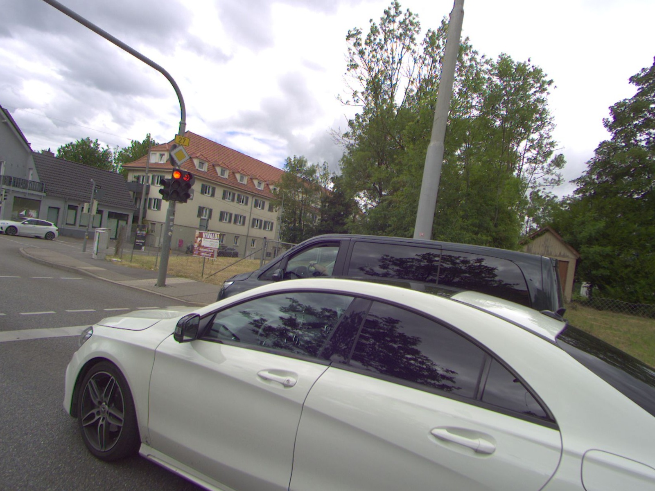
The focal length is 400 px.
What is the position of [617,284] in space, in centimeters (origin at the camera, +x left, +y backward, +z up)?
(-1444, -2016, -187)

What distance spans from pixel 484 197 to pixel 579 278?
57.1 ft

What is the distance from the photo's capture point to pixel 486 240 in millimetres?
11374

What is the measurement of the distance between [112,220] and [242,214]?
19.4 m

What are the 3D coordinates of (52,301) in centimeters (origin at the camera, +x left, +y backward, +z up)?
(523, -760, -103)

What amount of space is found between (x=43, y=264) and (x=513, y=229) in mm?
15822

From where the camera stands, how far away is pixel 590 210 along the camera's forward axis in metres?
21.7

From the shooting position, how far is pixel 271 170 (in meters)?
69.6

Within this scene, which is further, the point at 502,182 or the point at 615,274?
the point at 615,274

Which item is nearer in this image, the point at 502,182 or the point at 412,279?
the point at 412,279

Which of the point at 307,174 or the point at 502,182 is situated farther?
the point at 307,174

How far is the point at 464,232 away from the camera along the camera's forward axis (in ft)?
35.3

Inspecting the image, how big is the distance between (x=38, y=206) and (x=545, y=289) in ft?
144

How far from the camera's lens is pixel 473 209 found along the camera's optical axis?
39.7 feet

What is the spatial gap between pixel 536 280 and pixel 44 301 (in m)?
8.17

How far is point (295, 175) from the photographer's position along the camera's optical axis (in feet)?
150

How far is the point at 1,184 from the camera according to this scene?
34447mm

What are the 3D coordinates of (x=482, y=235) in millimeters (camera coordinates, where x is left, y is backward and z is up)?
(-4577, -11995, 283)

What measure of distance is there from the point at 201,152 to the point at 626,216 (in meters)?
47.9

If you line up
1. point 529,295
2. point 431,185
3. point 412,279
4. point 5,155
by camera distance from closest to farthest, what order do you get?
point 412,279
point 529,295
point 431,185
point 5,155

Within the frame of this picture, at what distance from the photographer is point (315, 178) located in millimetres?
44060

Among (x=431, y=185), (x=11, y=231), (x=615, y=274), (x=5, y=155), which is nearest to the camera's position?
(x=431, y=185)

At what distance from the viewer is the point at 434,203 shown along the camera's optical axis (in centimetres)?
962
